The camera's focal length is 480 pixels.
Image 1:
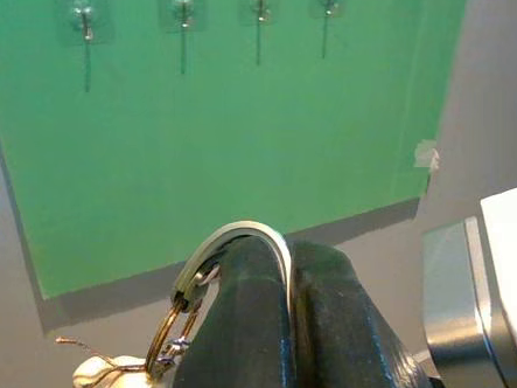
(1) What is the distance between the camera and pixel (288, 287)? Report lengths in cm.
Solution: 8.4 cm
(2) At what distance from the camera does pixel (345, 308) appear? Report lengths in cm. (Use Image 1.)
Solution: 7.1 cm
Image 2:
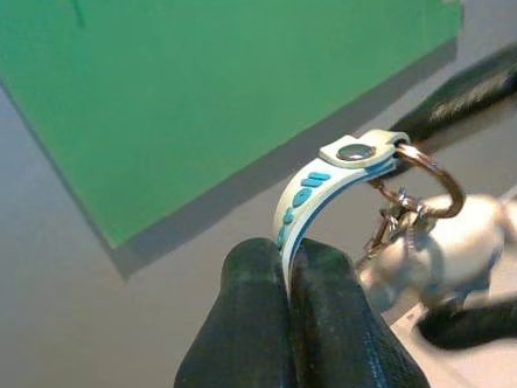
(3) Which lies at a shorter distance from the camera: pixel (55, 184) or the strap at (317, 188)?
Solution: the strap at (317, 188)
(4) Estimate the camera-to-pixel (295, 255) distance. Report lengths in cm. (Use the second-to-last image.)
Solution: 8.8 cm
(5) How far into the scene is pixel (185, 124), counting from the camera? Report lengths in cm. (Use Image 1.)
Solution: 51.9 cm
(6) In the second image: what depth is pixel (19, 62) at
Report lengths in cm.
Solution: 42.9 cm
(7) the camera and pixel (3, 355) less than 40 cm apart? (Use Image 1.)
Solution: no
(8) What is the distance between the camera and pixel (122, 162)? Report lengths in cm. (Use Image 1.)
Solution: 50.1 cm
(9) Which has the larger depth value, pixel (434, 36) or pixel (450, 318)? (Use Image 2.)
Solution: pixel (434, 36)
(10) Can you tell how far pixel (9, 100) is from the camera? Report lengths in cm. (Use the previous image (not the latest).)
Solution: 42.5 cm
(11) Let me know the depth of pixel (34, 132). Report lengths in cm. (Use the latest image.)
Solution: 46.2 cm
